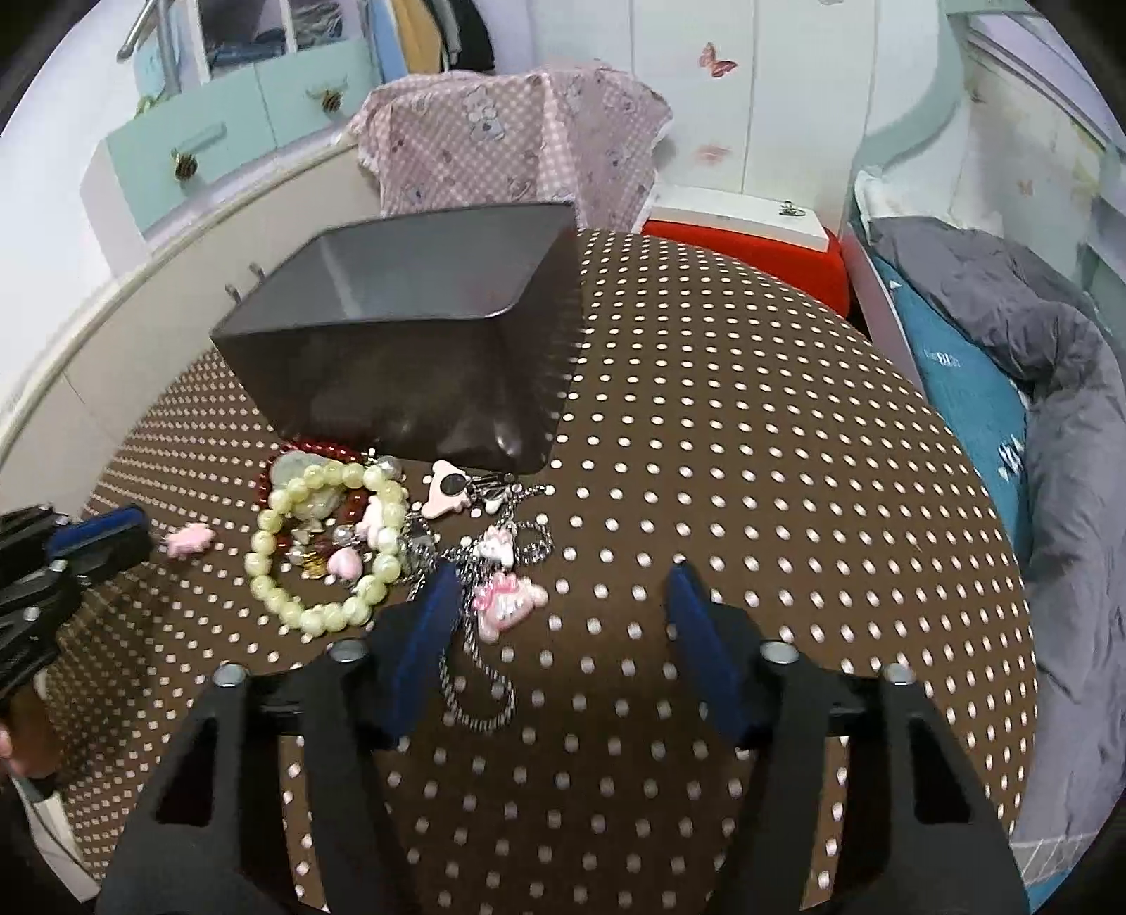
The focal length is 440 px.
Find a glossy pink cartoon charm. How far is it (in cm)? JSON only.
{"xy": [502, 602], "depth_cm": 12.3}
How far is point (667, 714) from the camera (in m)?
0.10
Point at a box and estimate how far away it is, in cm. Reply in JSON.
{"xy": [420, 335], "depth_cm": 11.6}
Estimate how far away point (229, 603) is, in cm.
13.2
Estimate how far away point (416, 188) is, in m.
0.85
